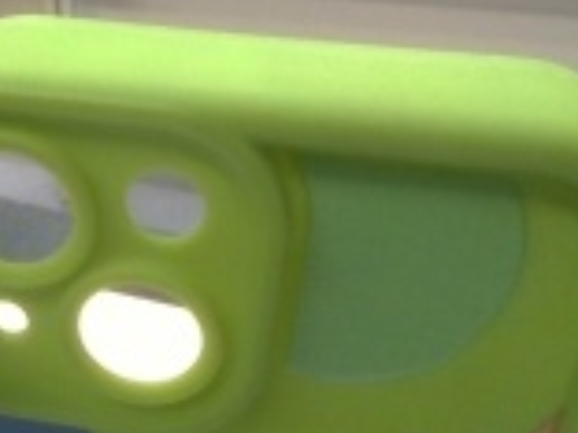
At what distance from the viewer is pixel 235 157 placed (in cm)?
7.2

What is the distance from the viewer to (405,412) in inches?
3.38

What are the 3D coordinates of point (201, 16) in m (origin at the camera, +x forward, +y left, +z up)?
(1.643, 0.182, 0.415)

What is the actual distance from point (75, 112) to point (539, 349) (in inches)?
1.94

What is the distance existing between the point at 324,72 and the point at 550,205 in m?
0.023

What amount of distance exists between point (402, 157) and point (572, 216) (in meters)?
0.017

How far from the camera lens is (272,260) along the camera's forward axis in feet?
0.250

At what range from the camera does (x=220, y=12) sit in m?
1.632

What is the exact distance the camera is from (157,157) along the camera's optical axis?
0.074 meters

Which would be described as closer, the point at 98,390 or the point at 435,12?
the point at 98,390

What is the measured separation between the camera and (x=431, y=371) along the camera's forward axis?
0.275 feet

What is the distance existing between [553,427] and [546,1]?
153.0cm

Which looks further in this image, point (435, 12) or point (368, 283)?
point (435, 12)

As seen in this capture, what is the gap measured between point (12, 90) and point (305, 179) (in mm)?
28

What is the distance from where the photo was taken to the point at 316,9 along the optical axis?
159.3cm

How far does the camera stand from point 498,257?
0.079 meters

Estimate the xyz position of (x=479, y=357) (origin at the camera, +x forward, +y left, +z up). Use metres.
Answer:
(0.083, -0.018, -0.013)

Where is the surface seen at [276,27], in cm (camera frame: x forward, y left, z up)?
(162.7, 3.0, 38.3)

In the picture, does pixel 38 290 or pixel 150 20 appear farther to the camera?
pixel 150 20

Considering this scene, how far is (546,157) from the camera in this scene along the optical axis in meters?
0.072

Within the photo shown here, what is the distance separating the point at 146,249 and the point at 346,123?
2.3 cm
